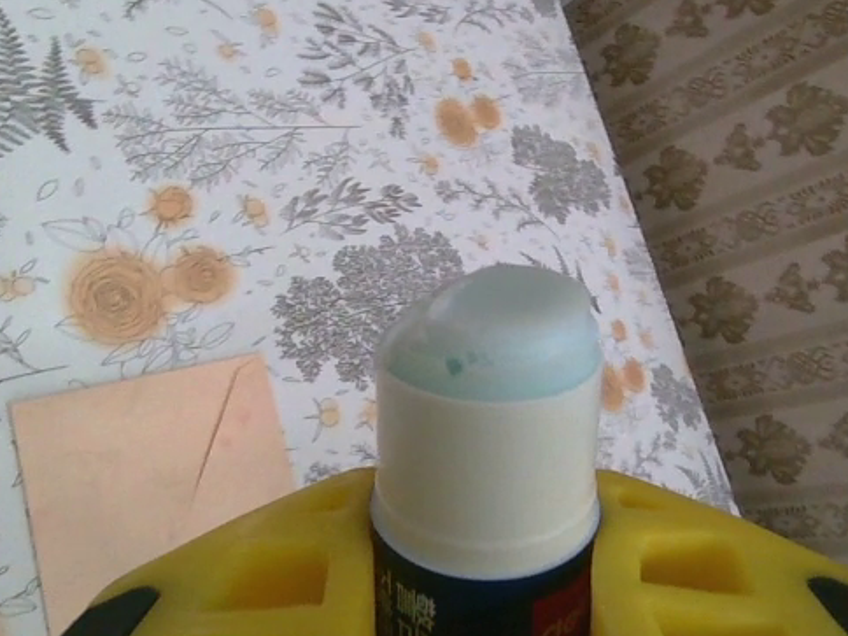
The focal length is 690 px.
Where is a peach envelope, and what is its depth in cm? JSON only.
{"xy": [141, 475], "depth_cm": 29.2}
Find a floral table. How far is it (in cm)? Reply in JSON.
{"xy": [256, 98], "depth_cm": 40.0}
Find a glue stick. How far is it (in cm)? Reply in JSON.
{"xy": [486, 433], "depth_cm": 5.9}
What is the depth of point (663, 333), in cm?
62.6
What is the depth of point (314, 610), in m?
0.061
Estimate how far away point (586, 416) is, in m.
0.064
